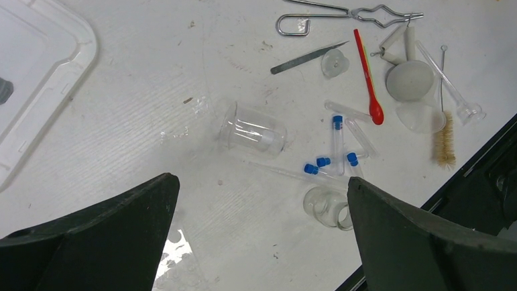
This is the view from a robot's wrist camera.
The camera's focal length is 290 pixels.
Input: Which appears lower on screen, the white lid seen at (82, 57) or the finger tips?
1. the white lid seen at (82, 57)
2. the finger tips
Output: 2.
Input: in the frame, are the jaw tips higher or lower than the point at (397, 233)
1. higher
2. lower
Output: 1.
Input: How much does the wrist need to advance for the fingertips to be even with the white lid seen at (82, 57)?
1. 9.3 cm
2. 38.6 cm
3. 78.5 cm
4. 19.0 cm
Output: 4.
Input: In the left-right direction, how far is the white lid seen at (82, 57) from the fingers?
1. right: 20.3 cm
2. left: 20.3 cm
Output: 2.
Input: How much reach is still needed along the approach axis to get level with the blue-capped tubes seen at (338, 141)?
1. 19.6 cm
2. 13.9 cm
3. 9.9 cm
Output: 1.
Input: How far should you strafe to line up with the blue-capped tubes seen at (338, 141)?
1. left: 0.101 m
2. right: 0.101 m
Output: 2.
